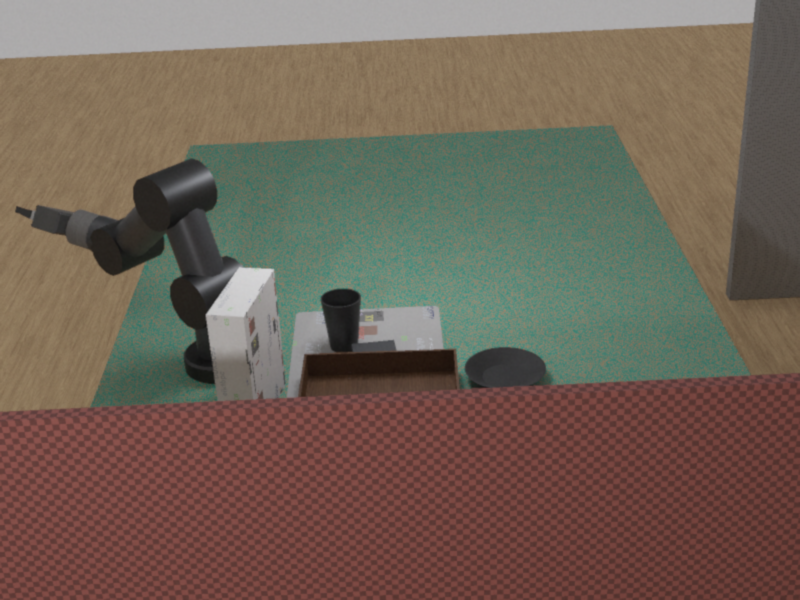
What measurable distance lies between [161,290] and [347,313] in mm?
503

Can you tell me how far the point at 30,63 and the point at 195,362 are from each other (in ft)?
15.064

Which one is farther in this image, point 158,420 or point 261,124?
point 261,124

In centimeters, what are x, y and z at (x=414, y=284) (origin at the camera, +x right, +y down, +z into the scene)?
(3.0, -3.2, 238.4)

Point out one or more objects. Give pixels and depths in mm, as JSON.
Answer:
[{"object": "plate", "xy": [505, 367], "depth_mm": 2075}]

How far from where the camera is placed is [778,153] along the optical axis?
331.6 centimetres

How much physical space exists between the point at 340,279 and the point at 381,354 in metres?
0.398

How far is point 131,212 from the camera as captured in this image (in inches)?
84.26

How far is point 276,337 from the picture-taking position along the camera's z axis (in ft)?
6.530

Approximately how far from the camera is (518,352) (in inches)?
82.34

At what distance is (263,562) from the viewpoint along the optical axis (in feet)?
4.597

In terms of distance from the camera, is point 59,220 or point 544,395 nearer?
point 544,395

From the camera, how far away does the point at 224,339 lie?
1837 mm

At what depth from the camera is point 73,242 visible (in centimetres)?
231.3

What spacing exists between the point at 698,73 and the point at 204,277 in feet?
13.369

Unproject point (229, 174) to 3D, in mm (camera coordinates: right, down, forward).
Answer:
(-435, -320, 2967)

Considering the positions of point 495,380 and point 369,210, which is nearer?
point 495,380

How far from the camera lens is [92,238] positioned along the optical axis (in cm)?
228.0
